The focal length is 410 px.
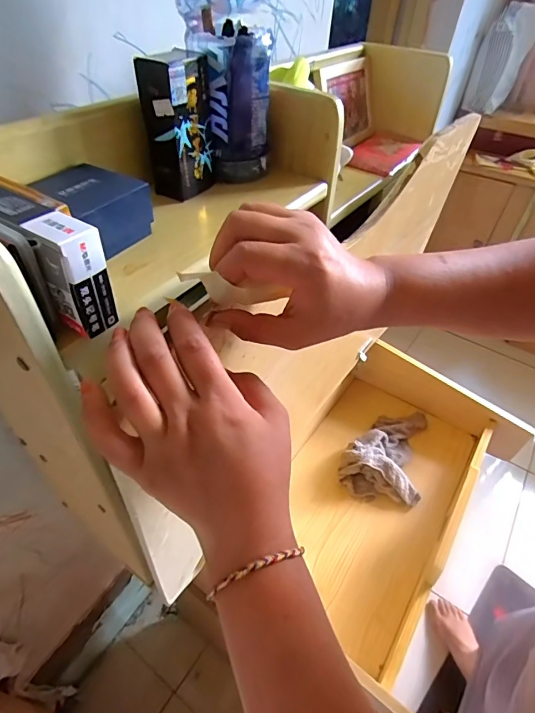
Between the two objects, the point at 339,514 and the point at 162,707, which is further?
the point at 162,707

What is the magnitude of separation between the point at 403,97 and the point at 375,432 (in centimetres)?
66.5

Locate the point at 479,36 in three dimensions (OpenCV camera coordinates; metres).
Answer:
(0.867, -1.311, 1.671)

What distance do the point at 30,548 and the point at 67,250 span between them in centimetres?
64.5

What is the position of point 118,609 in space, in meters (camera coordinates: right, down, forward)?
(-0.384, 0.652, 1.050)

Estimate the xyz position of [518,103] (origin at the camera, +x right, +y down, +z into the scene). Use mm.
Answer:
(1241, -1252, 2015)

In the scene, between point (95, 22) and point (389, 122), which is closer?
point (95, 22)

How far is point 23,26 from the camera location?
0.376 metres

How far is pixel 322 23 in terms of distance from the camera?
0.749 metres

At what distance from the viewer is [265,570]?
0.219 metres

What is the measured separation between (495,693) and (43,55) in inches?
37.92

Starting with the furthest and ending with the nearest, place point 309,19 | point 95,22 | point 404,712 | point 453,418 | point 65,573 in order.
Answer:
point 453,418, point 65,573, point 309,19, point 404,712, point 95,22

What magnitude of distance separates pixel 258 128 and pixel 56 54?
0.681ft

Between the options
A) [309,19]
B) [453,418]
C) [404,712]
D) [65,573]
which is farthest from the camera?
[453,418]

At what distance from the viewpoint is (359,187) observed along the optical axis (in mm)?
624

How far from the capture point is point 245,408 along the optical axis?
232 mm

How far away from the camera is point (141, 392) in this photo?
0.209 metres

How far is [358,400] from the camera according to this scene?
102.5cm

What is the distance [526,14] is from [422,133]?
134.9 cm

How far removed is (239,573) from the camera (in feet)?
0.716

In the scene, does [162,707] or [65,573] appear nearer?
[65,573]

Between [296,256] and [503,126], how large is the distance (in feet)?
7.011

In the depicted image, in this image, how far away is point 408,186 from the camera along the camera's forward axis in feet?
1.826
